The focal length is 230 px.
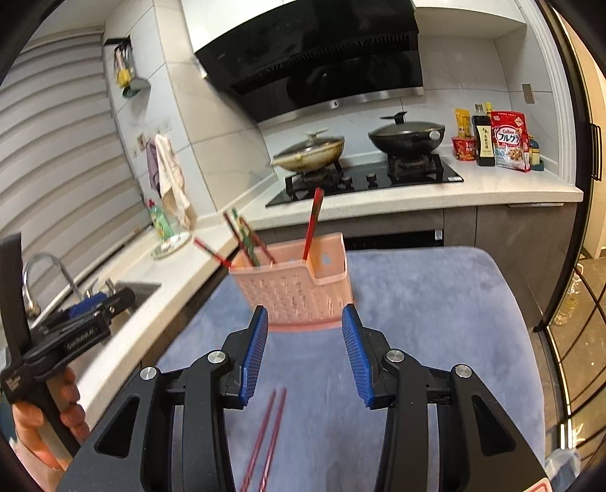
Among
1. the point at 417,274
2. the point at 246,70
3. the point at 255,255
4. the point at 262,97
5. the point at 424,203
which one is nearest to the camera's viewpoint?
the point at 255,255

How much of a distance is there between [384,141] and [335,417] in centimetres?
85.1

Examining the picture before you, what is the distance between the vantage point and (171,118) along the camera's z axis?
70.4cm

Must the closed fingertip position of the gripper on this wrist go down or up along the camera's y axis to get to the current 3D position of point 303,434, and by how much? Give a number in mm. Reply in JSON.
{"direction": "down", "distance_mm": 203}

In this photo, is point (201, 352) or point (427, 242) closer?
point (201, 352)

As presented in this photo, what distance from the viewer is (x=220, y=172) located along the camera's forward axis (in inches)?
35.93

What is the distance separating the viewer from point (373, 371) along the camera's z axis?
0.072 metres

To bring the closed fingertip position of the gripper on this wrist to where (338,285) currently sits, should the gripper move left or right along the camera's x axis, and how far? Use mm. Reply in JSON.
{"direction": "right", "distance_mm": 51}

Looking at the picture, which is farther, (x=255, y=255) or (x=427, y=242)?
(x=427, y=242)

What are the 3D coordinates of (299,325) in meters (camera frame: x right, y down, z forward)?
(-0.010, 0.127, 0.411)

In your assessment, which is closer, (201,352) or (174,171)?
(201,352)

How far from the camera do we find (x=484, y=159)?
703 millimetres

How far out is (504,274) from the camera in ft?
2.132

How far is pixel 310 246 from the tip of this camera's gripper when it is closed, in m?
0.245

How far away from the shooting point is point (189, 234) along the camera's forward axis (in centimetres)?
89.2

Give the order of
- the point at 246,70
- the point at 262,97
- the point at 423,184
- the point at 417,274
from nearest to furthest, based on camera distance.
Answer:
1. the point at 417,274
2. the point at 423,184
3. the point at 246,70
4. the point at 262,97

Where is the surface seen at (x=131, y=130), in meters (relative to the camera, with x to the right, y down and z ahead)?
(-0.829, -0.599, 0.779)

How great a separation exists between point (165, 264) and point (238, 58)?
34.90 inches

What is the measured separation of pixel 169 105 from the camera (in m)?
0.673

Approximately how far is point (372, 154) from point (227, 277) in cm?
94.2

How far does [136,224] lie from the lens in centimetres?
95.7

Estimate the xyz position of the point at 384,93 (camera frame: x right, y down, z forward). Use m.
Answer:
(0.379, -0.762, 0.874)

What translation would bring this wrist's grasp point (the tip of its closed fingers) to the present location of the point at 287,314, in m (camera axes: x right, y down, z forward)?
(-0.030, 0.068, 0.272)

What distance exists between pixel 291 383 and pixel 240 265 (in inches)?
8.61

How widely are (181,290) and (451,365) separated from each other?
0.614 meters

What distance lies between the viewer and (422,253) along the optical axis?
502 mm

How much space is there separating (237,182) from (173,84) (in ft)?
1.803
